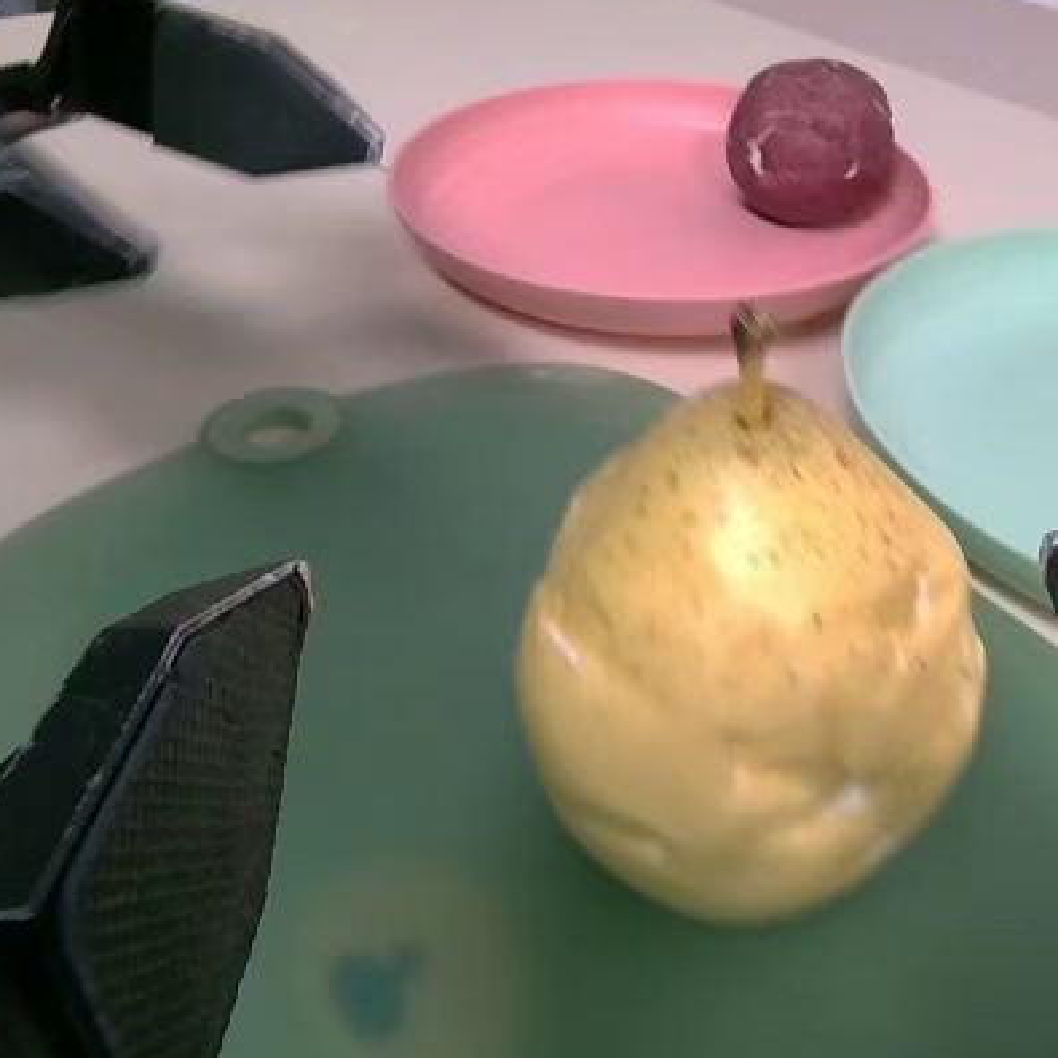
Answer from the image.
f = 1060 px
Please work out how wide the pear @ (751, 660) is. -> around 7.4 cm
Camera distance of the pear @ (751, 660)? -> around 13.8 cm
